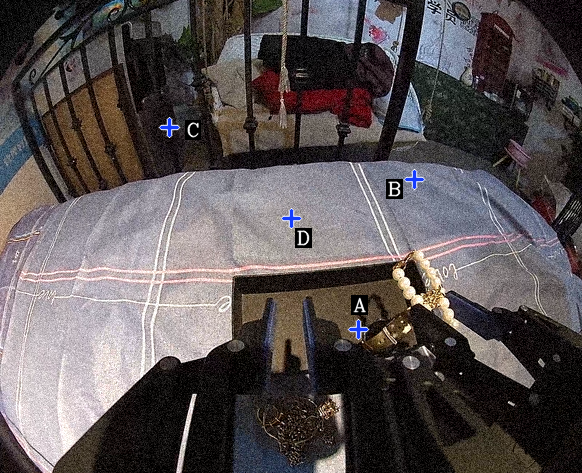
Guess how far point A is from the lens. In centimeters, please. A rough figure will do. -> 22 cm
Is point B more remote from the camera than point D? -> yes
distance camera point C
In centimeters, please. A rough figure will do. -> 45 cm
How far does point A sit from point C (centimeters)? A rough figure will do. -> 60 cm
